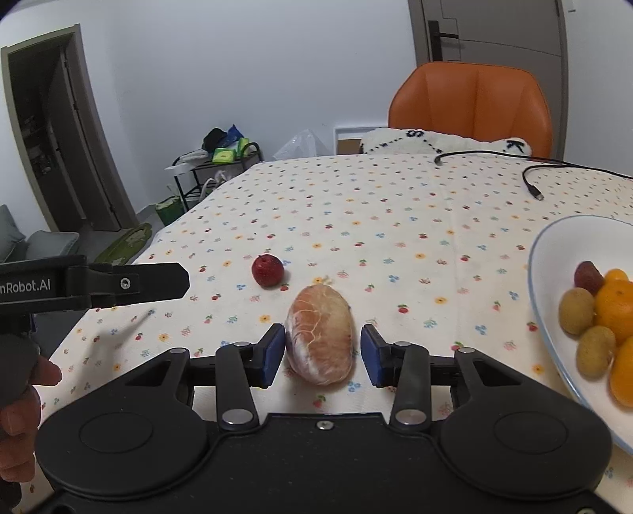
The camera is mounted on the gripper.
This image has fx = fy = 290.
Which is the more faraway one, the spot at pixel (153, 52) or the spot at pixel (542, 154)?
the spot at pixel (153, 52)
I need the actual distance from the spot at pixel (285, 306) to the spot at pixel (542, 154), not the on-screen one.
723 millimeters
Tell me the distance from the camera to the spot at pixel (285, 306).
208 millimeters
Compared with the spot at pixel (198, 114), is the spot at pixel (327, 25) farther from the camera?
nope
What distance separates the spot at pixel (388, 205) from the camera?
305 millimeters
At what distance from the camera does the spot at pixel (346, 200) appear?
330 millimeters
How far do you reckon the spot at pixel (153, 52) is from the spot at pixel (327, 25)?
1332 millimeters
